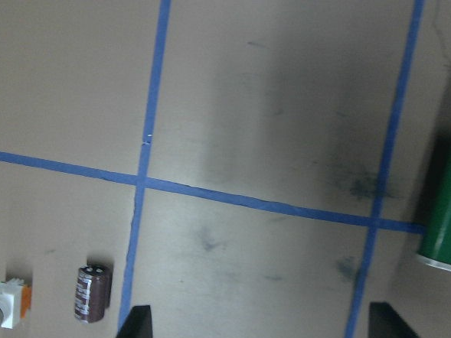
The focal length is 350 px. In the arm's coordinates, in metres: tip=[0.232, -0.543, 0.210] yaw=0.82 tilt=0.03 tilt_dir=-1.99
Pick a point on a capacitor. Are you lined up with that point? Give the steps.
Capacitor: pixel (92, 300)
Going straight down, the gripper lands at: (248, 216)
Gap right in the image ≈ -0.156 m
Gap up in the image ≈ -0.079 m
Image right, in the arm's axes = (cos(yaw), sin(yaw)) = (cos(0.82), sin(0.82)) = (0.682, 0.731)
Image up, in the arm's axes = (-sin(yaw), cos(yaw)) = (-0.731, 0.682)
Move = gap right * image right + gap up * image up = -0.156 * (0.682, 0.731) + (-0.079) * (-0.731, 0.682) = (-0.049, -0.168) m
New position = tip + move = (0.232, -0.543) + (-0.049, -0.168) = (0.183, -0.711) m
Distance to move = sqrt((-0.049)^2 + (-0.168)^2) = 0.175 m
Lined up (within 0.02 m)? 0.175 >= 0.02, so no
